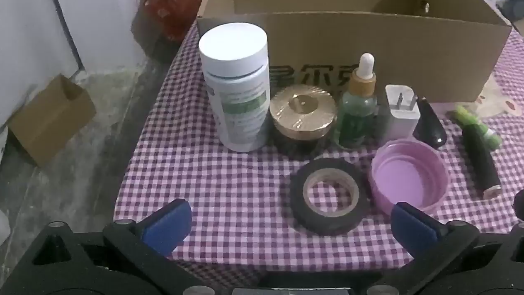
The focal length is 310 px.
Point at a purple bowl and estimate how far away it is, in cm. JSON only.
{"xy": [408, 171], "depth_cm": 26.5}
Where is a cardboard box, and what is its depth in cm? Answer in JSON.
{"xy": [326, 4], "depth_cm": 44.1}
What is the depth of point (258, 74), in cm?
22.2
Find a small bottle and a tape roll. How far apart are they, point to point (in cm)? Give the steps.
Small bottle: pixel (357, 105), depth ≈ 24.3 cm
Tape roll: pixel (326, 223), depth ≈ 22.3 cm
Gap in the image plane ≈ 9.3 cm
Depth gap = 24.3 − 22.3 = 2.0 cm
Straight-line distance = √(gap in the image plane² + depth gap²) = √(9.3² + 2.0²) = 9.5 cm
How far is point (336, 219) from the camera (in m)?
0.225
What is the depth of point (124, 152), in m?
0.836
